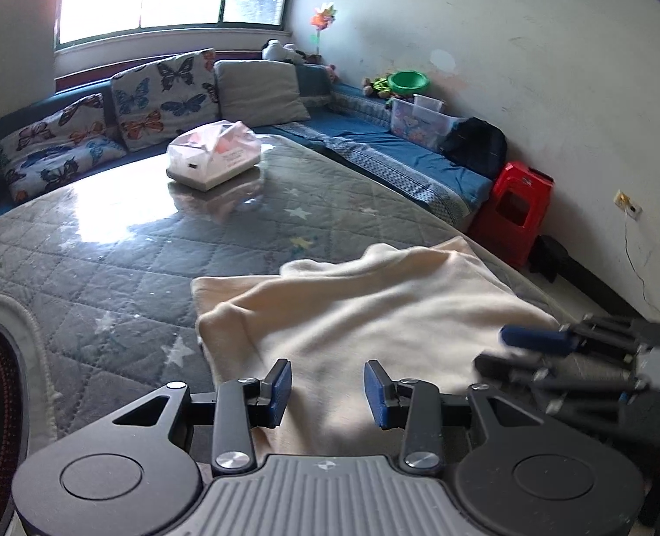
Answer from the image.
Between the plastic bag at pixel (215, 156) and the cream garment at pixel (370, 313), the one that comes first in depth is the cream garment.
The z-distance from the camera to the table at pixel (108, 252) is 27 cm.
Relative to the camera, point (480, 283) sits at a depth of 27 cm.
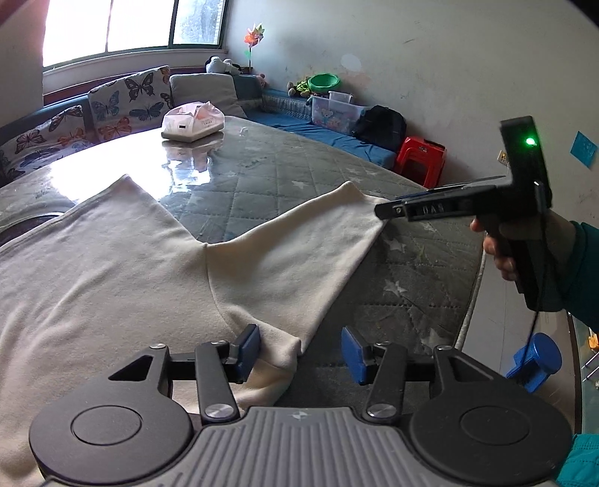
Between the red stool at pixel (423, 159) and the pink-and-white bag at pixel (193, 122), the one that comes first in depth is the pink-and-white bag.
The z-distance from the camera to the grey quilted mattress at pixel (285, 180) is 38 cm.
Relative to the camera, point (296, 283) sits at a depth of 22 cm.
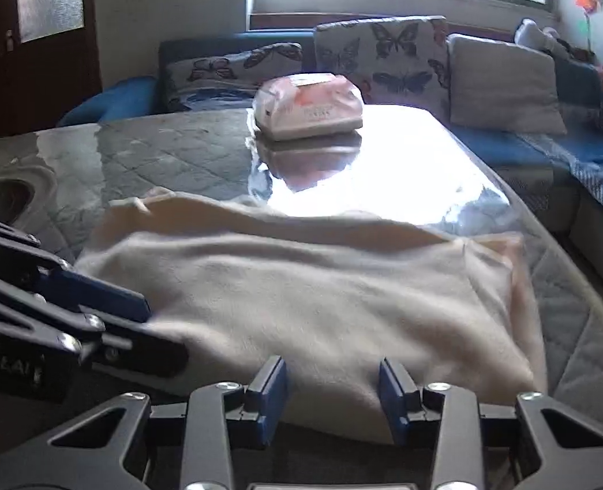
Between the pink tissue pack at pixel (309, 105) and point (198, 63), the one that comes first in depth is the pink tissue pack at pixel (309, 105).
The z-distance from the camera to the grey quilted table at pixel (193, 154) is 46 cm.
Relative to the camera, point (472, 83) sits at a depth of 178 cm.
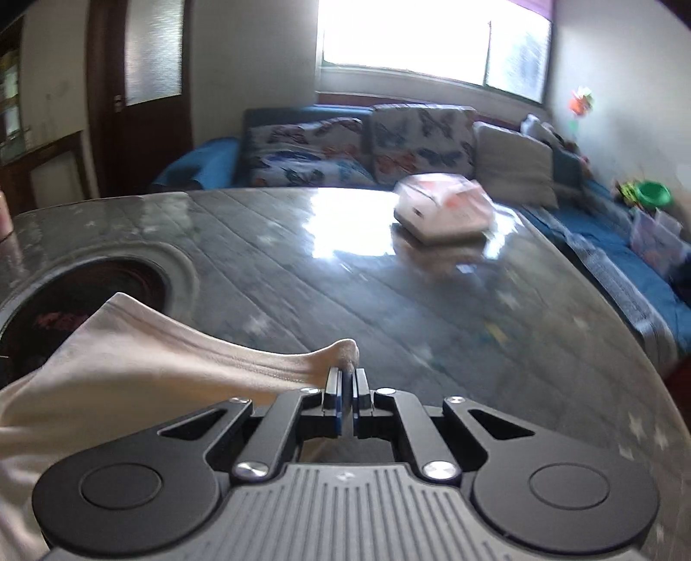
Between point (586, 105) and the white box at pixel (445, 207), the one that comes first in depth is the white box at pixel (445, 207).
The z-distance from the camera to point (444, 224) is 37 cm.
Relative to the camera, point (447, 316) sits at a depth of 27 cm.
